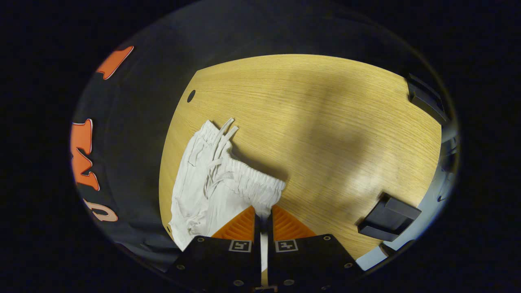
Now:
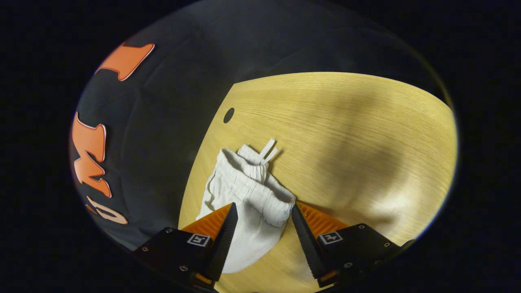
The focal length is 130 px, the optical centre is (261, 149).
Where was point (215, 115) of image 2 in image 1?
[180, 98]
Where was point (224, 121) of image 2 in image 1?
[188, 101]
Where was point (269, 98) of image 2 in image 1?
[230, 76]
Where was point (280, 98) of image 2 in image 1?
[239, 75]
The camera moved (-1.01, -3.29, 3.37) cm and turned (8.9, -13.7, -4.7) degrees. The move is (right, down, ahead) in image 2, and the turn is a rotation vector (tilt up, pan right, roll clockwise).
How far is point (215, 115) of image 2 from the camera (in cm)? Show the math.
In image 1: (180, 98)
Lens distortion: too large to triangulate
Depth: about 45.6 cm
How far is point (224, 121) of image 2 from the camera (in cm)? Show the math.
In image 1: (188, 101)
Lens distortion: too large to triangulate
Depth: about 38.0 cm
